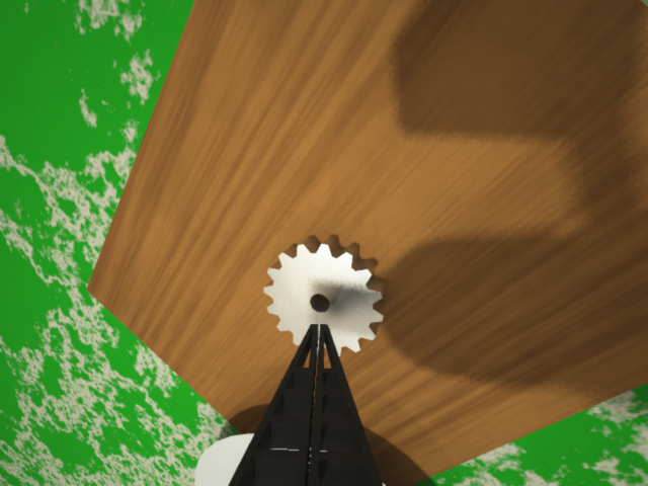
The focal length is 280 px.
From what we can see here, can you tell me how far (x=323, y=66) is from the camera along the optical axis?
10.5 centimetres

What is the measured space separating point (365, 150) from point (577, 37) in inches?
2.71

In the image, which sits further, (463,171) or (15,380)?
(15,380)

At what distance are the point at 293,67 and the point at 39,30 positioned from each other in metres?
0.140

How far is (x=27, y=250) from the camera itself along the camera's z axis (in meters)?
0.201

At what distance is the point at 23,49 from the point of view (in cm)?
14.7

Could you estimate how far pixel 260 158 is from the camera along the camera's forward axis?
4.89 inches

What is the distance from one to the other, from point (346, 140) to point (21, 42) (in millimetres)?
182

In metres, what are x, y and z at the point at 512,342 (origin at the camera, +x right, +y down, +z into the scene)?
(0.077, 0.041, 0.115)

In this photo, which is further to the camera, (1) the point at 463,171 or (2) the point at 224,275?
(2) the point at 224,275

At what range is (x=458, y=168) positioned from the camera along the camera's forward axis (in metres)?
0.102

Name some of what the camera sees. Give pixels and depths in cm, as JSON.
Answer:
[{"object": "gear", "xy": [328, 281], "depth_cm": 11.9}]

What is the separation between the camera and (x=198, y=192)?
14.0 centimetres

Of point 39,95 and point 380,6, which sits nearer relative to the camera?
point 380,6

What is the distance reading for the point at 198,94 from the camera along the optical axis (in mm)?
124

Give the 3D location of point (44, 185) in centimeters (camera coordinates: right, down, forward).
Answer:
(-17.5, -3.6, 17.5)

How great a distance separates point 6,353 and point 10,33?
0.277 meters

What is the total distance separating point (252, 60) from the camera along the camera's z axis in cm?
11.3
